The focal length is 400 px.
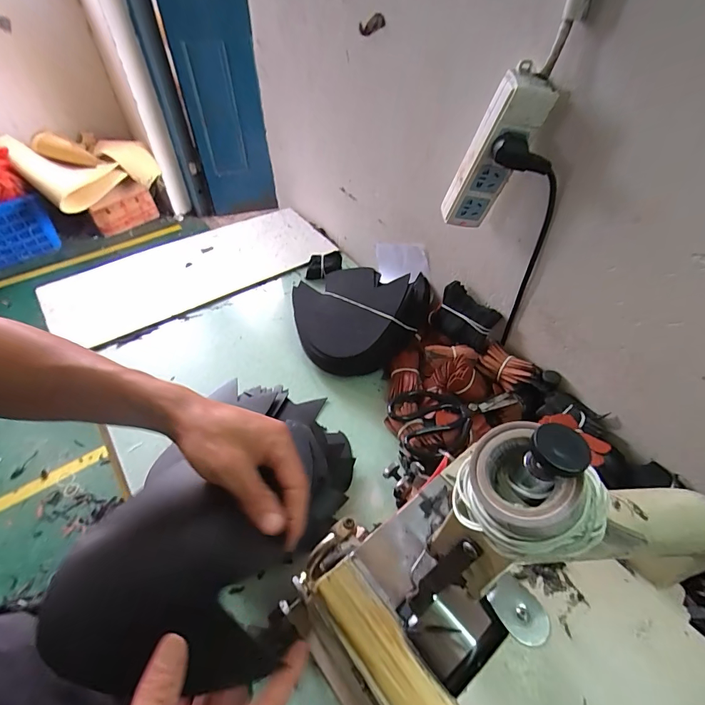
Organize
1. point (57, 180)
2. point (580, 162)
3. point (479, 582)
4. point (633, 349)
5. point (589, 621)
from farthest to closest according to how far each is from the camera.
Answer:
point (57, 180)
point (633, 349)
point (580, 162)
point (589, 621)
point (479, 582)

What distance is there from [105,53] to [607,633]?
90.93 inches

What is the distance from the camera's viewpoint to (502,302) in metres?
0.575

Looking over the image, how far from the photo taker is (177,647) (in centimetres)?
25.1

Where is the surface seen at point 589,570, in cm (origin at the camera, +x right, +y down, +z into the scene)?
(19.7, 18.1, 32.9)

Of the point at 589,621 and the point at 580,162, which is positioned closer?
the point at 589,621

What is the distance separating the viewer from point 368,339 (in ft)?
1.994

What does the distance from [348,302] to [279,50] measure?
19.76 inches

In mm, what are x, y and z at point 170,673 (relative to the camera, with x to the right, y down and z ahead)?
(-112, 197, 243)

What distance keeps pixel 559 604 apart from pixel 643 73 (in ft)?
1.469

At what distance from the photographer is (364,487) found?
0.521m

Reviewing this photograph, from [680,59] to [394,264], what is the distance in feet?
1.600

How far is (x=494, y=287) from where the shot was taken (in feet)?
1.903

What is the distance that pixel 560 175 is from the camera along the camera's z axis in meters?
0.421

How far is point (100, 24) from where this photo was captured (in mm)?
1551

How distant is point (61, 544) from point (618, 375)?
1420 mm

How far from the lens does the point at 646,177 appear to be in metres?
0.363

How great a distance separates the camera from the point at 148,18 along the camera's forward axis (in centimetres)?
155.4

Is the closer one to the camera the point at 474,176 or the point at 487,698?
the point at 487,698

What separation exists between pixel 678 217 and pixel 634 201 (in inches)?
1.58

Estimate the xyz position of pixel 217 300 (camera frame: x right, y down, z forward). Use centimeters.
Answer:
(-25.0, -9.6, 73.6)

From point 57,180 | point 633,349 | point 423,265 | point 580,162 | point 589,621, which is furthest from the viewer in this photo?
point 57,180
